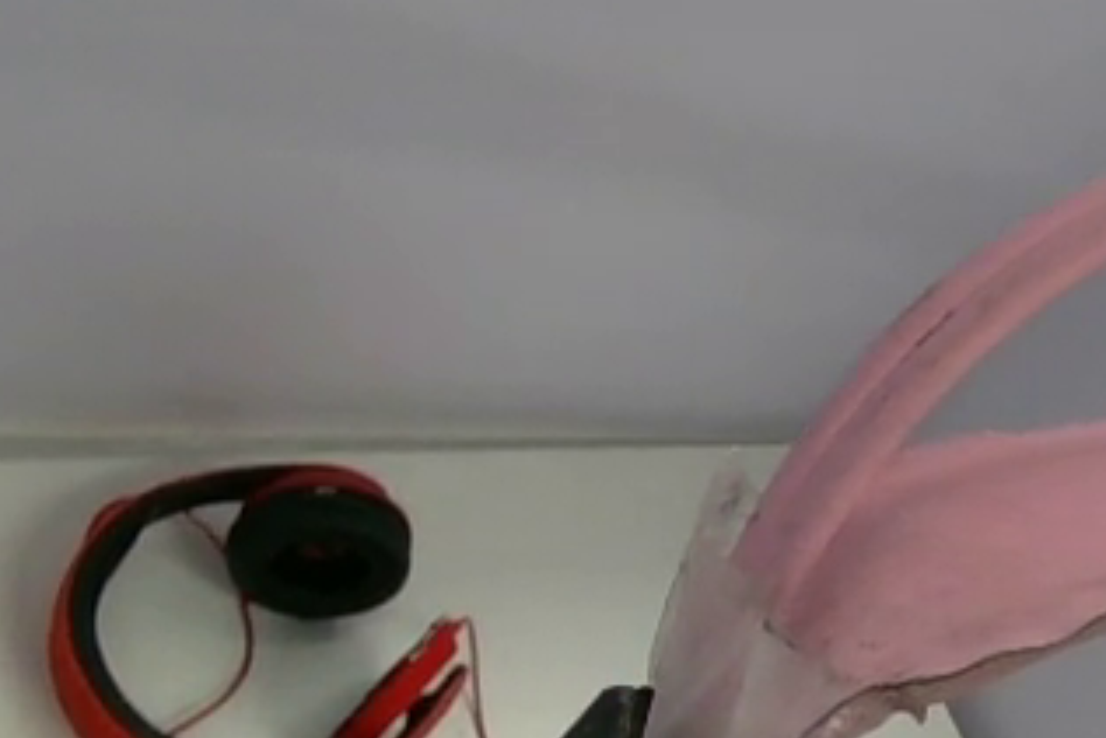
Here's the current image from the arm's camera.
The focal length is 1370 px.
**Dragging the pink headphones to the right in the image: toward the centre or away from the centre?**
Away from the centre

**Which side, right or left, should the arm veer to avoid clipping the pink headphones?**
Left

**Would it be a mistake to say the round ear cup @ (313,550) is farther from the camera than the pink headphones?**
No

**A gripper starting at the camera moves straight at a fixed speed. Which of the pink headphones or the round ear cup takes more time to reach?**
The round ear cup

